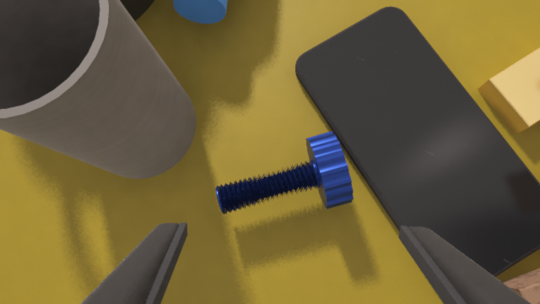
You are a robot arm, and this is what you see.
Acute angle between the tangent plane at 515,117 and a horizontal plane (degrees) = 89
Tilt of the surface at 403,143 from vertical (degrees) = 90
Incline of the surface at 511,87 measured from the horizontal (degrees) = 0
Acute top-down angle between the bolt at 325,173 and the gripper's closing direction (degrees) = 16
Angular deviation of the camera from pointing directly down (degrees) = 14
